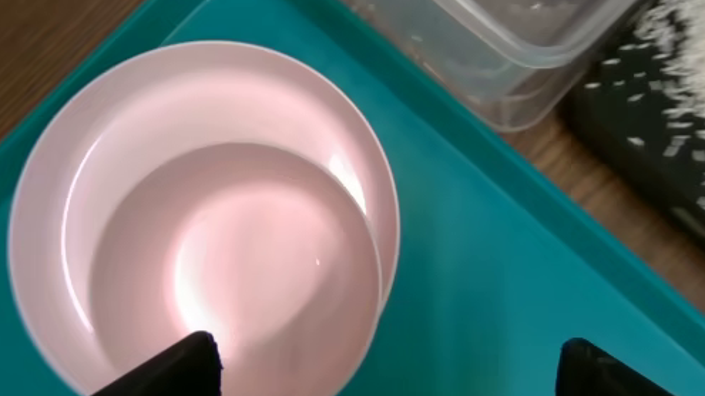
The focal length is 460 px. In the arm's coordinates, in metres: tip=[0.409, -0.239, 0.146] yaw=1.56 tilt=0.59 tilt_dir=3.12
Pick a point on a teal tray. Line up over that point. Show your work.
Teal tray: at (520, 279)
Where the gripper would land: (385, 308)
Offset right in the picture ≈ 0.071 m
Offset up in the picture ≈ 0.010 m
Picture right, in the arm's axes = (cos(yaw), sin(yaw)) = (cos(1.56), sin(1.56)) = (0.011, 1.000)
Picture up, in the arm's axes = (-sin(yaw), cos(yaw)) = (-1.000, 0.011)
Move = offset right * picture right + offset up * picture up = 0.071 * (0.011, 1.000) + 0.010 * (-1.000, 0.011) = (-0.009, 0.071) m
Target = tip + move = (0.409, -0.239) + (-0.009, 0.071) = (0.400, -0.168) m
Length of the move = sqrt((-0.009)^2 + 0.071^2) = 0.072 m
Lined up already (within 0.02 m)? 0.072 >= 0.02, so no
